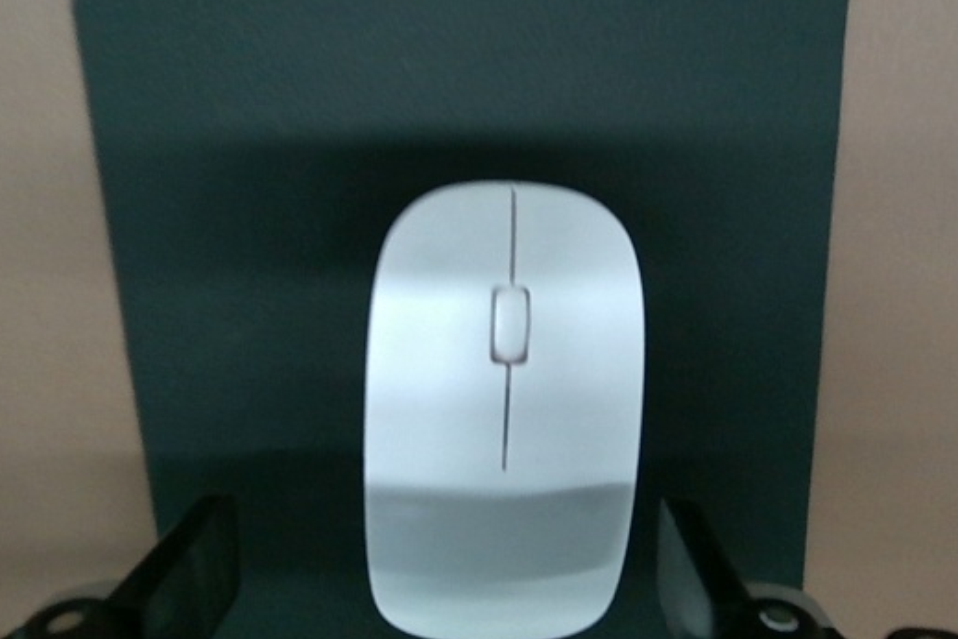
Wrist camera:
Operator: The mouse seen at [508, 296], left or right of the fingertips, and how much?
Robot: 0.013 m right
Operator: What up/down adjustment of the end effector, in its own frame, centers it on the mouse?
Robot: 0.054 m up
Operator: Depth to the mouse, please.
Robot: approx. 0.143 m
